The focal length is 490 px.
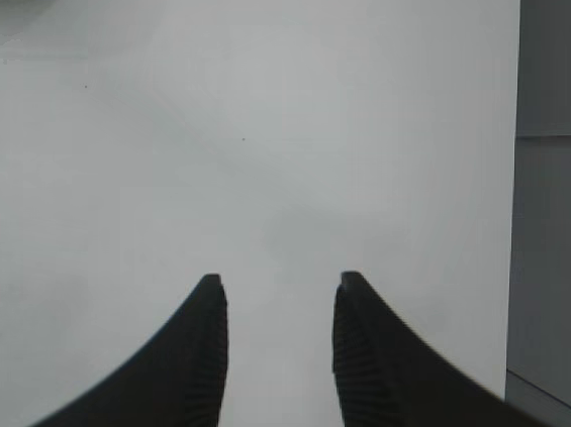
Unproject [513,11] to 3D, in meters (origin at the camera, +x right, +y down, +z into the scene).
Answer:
(0.179, -0.159, 0.385)

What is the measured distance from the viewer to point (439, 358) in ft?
0.271

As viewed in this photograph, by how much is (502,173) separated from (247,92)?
221 mm

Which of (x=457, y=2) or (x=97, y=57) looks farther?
(x=457, y=2)

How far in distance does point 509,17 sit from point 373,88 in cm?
13.2

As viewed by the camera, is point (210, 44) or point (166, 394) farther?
point (210, 44)

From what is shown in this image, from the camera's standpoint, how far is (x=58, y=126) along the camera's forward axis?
11.50 inches

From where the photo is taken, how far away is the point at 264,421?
363 millimetres

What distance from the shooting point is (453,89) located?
378 millimetres

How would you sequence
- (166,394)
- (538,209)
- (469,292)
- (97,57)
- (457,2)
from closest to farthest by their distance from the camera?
(166,394) → (97,57) → (457,2) → (469,292) → (538,209)

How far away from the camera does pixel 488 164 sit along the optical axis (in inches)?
15.66

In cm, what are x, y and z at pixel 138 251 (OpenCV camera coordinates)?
(-9.3, 2.4, 31.7)

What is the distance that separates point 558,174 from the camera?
59.9 cm

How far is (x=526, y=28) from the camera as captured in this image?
0.611 metres

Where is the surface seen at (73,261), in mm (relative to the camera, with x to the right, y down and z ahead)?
(-129, 29, 305)

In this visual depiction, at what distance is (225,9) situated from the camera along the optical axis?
0.314 m

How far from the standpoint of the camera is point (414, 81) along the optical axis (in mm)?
366

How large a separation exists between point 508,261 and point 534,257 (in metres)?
0.273

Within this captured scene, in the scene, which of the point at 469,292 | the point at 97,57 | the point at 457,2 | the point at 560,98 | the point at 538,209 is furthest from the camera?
the point at 538,209

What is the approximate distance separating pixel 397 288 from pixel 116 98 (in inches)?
9.60

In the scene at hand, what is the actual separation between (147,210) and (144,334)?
8.0 centimetres

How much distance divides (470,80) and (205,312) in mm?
348
